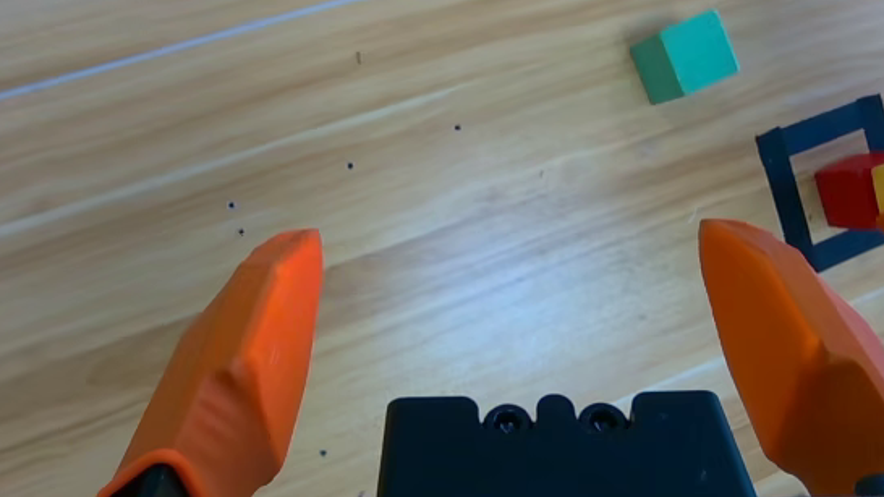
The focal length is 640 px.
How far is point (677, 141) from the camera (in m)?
0.41
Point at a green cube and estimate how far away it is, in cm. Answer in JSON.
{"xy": [685, 59], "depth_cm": 36.4}
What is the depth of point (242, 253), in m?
0.36
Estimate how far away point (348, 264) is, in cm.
37.0
